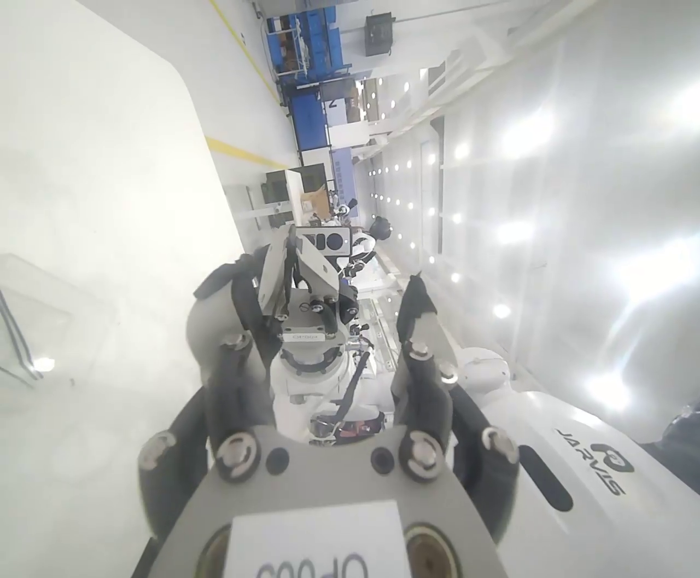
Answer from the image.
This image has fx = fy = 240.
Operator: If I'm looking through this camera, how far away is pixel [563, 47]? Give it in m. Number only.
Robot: 3.167
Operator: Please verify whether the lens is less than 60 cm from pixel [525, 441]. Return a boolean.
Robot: True
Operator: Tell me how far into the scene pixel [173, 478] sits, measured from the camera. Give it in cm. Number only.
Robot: 6.1
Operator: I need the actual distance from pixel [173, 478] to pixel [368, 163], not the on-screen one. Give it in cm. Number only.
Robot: 761.3
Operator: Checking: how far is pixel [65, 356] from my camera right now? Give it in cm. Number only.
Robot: 23.9
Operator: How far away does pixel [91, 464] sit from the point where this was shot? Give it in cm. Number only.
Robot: 24.5
